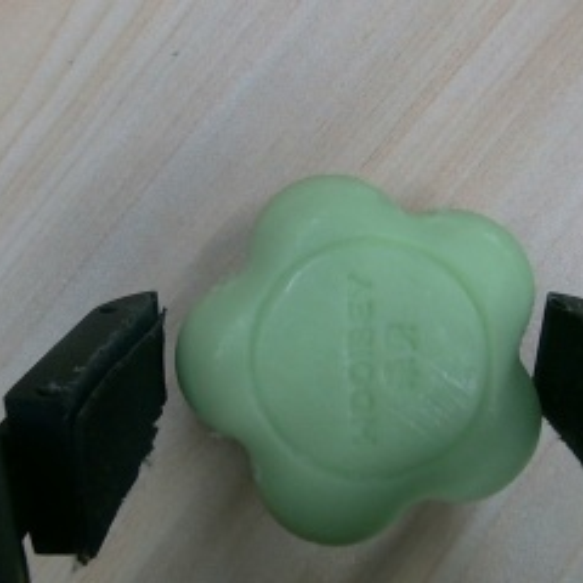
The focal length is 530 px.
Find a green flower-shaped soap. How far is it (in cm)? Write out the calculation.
Pixel: (351, 370)
Edge pixels: (349, 179), (364, 536)
Size in pixels = √((364 − 349)² + (536 − 179)²) = 357 px
True size ≈ 6.0 cm
Depth = focal length × true size ÷ size in pixels = 530 × 6.0 ÷ 357 = 8.9 cm
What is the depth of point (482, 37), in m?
0.12
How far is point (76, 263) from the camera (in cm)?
12.2
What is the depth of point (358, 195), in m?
0.09
